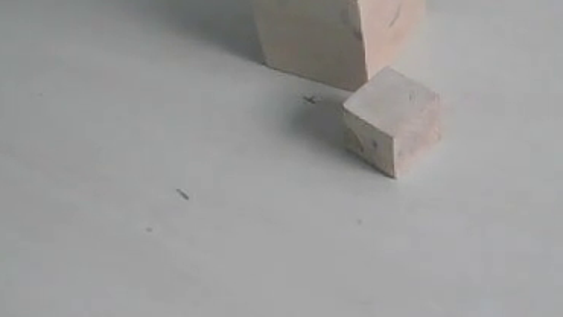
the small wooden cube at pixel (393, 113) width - 0.05 m
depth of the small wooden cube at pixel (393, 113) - 0.42 m
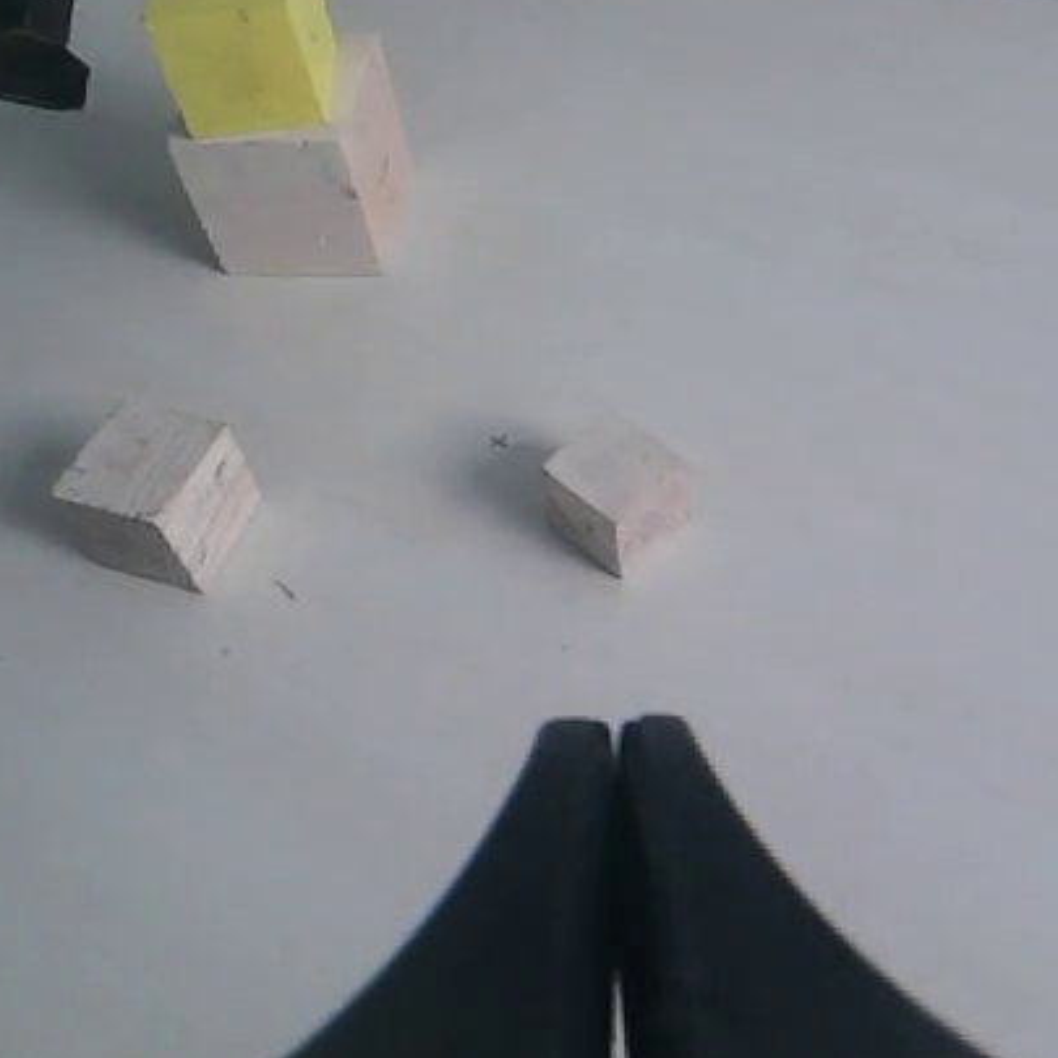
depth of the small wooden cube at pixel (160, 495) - 0.48 m
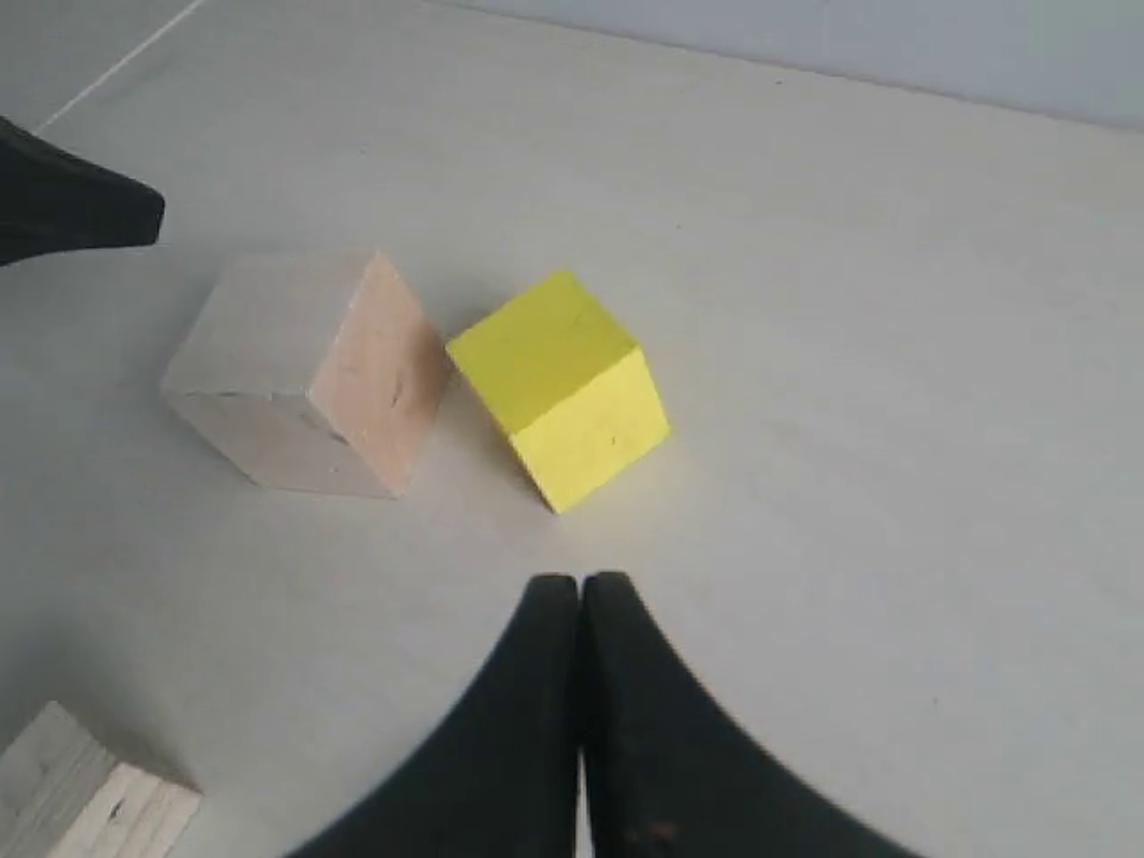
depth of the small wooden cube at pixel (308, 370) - 0.35 m
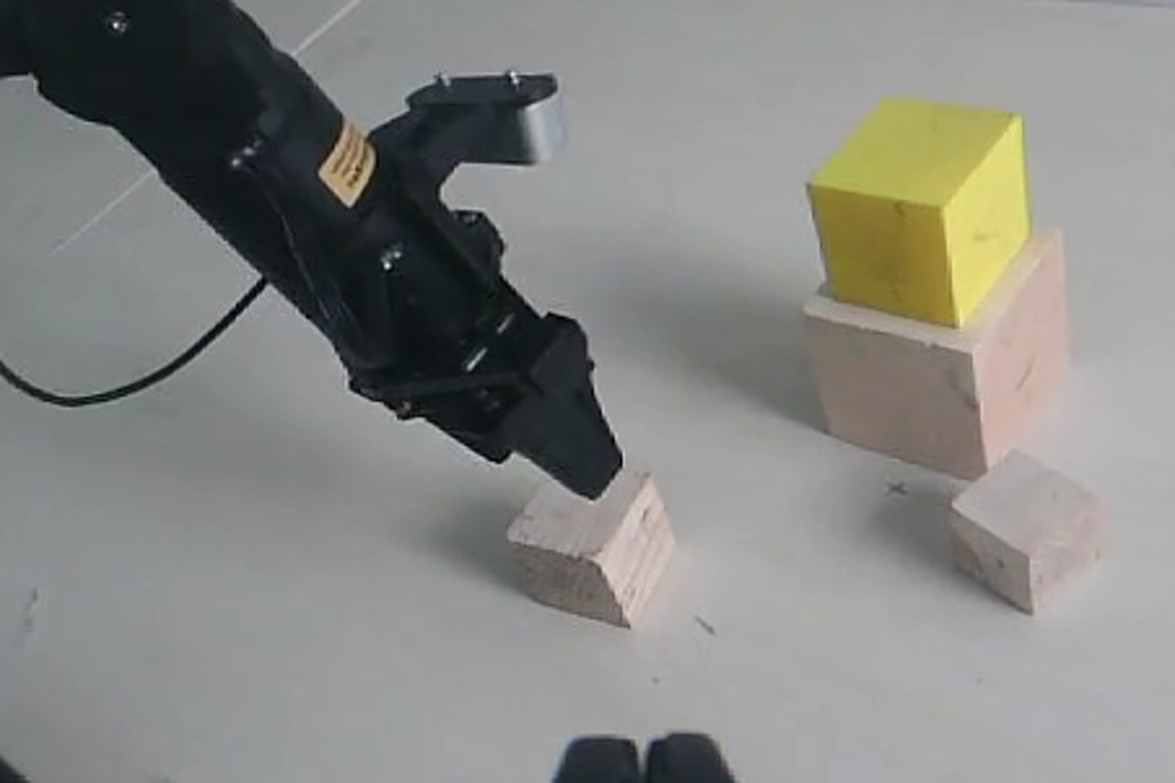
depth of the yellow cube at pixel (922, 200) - 0.47 m
